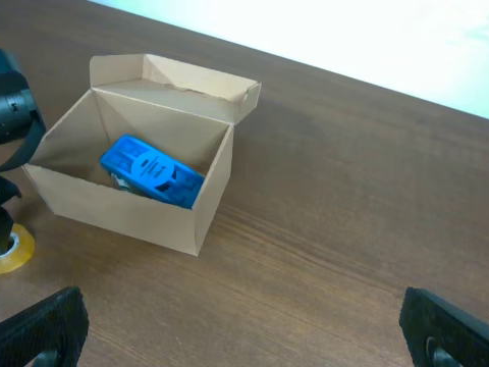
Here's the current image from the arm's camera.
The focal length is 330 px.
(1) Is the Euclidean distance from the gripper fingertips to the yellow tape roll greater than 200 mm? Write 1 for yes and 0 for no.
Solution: 1
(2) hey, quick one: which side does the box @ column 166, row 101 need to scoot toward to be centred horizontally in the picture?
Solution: right
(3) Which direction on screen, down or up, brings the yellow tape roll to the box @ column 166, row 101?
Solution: up
